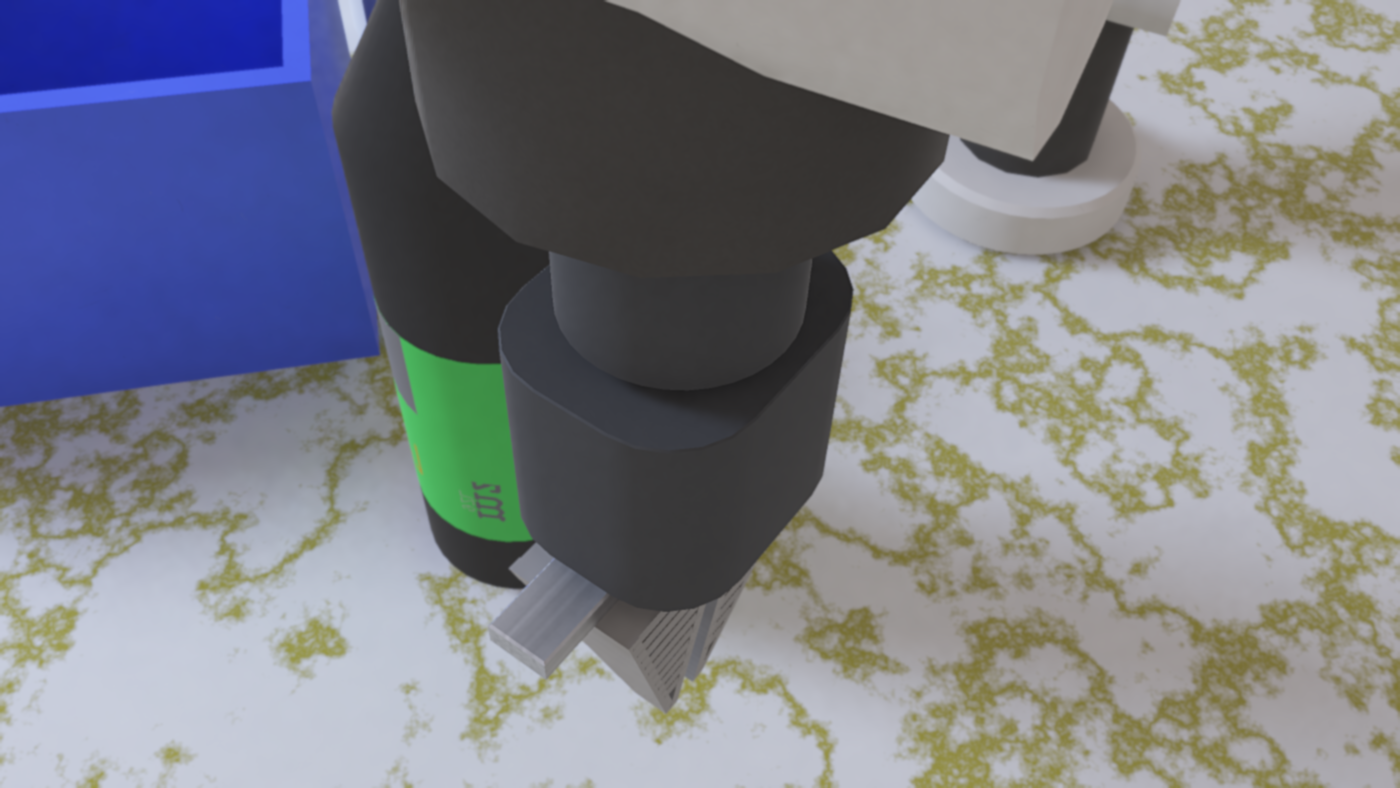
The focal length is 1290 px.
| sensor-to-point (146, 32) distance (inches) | 27.2 |
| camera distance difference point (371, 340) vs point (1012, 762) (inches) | 4.4 |
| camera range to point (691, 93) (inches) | 5.5 |
